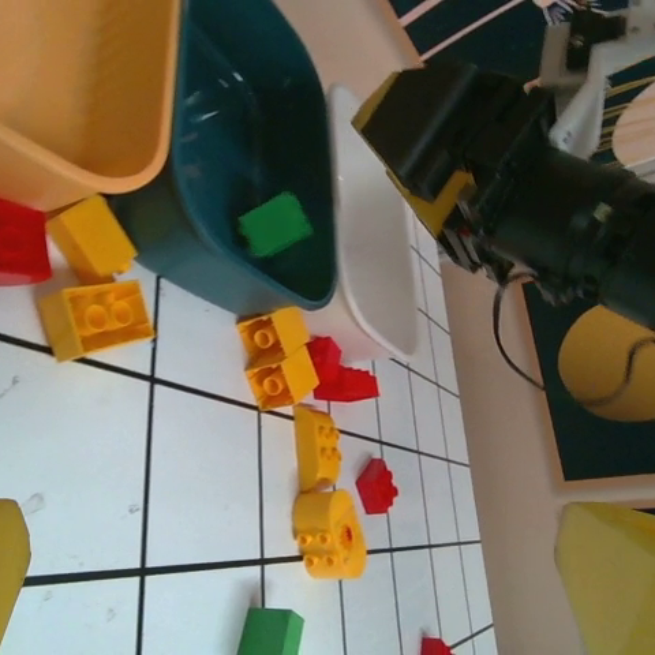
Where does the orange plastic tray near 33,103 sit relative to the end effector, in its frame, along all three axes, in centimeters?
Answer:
13.2 left, 5.5 up, 23.1 forward
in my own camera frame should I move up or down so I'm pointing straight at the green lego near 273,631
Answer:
down
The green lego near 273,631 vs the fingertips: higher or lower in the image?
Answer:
lower
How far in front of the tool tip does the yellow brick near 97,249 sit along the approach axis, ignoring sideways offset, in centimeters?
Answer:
19.5
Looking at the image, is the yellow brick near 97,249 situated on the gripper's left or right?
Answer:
left
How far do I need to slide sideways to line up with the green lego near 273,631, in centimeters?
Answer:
0.8 left
